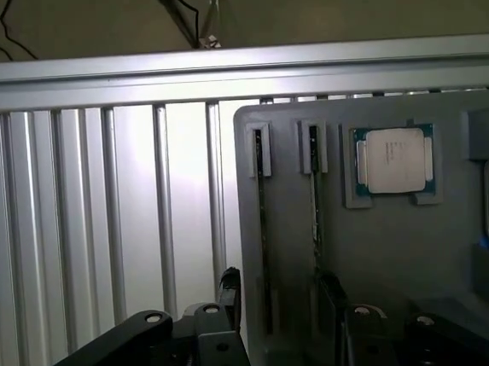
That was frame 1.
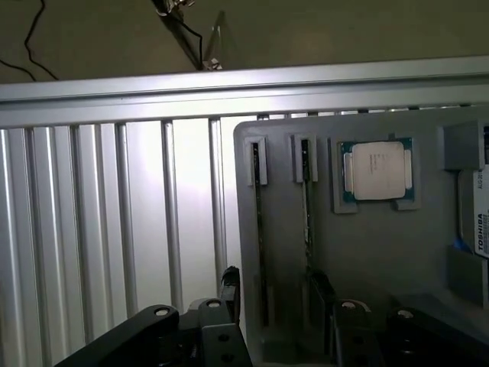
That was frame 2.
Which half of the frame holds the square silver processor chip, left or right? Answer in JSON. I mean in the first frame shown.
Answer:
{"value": "right"}
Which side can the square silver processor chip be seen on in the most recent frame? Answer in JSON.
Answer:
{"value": "right"}
